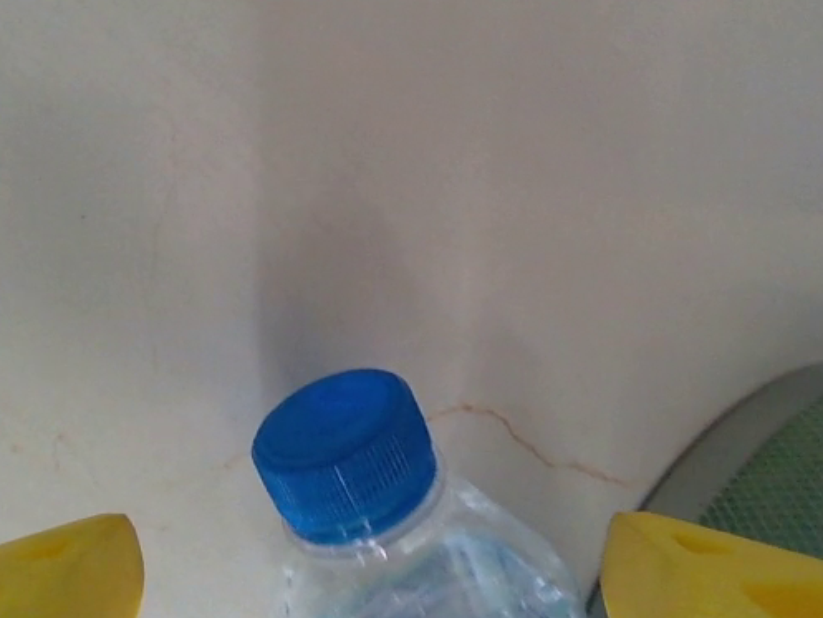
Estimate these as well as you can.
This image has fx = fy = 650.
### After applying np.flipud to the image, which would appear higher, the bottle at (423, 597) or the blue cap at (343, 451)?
the bottle

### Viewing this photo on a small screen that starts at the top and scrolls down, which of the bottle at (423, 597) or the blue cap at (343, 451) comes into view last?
the bottle

